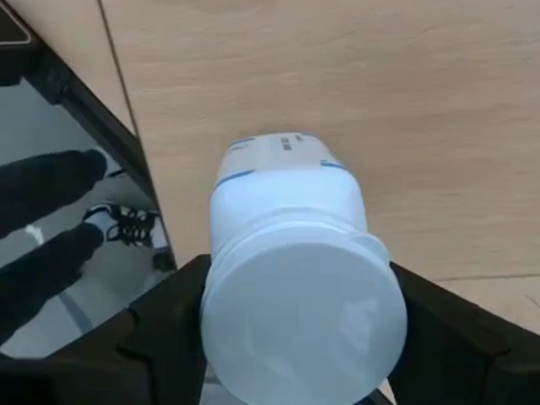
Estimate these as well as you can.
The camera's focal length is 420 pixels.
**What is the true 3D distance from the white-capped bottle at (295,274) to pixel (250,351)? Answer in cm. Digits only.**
1.8

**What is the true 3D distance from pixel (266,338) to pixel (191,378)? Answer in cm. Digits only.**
1.7

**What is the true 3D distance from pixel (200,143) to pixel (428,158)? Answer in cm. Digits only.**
8.4

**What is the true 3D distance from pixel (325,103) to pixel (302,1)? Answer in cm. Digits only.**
3.4

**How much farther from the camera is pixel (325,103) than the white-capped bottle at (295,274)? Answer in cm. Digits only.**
6.9

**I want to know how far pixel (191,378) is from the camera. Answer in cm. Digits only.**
8.1

